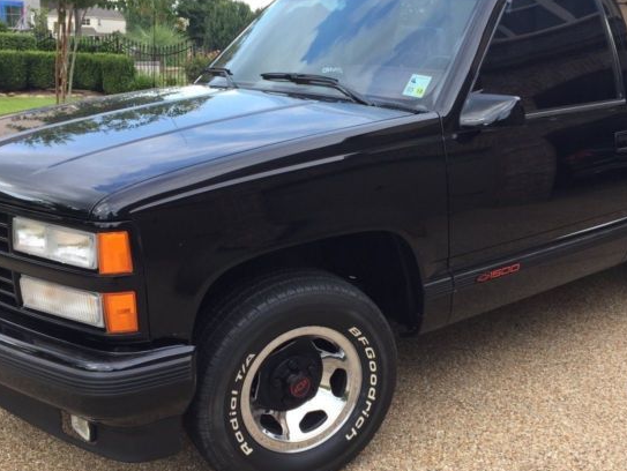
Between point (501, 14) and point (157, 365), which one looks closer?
point (157, 365)

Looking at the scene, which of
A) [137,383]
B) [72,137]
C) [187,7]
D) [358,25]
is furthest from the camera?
[187,7]

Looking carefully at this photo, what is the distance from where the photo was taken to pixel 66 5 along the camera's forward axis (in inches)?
377

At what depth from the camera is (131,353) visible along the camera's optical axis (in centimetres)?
253

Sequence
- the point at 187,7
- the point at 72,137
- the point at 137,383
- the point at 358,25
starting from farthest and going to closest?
the point at 187,7 → the point at 358,25 → the point at 72,137 → the point at 137,383

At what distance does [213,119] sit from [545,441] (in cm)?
186

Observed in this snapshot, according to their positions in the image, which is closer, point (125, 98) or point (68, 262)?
point (68, 262)

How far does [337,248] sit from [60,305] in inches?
42.8

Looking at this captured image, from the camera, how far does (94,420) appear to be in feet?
8.55

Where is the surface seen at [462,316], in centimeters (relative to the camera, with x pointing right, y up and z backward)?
(62, -34, -339)

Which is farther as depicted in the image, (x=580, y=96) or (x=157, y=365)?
(x=580, y=96)

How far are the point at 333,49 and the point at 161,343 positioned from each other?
5.56ft

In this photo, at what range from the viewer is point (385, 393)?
3.13 meters

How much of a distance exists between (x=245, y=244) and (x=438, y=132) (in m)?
0.93

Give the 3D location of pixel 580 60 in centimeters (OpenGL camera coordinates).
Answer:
(126, 83, -376)

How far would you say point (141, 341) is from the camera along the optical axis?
2558 mm

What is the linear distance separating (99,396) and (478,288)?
1614 mm

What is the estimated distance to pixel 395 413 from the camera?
3562 mm

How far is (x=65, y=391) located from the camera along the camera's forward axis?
2.52m

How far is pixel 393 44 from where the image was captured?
3.48 meters

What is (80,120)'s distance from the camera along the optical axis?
131 inches

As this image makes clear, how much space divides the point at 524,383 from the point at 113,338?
2090mm

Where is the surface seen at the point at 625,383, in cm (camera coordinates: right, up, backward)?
(148, -70, -380)
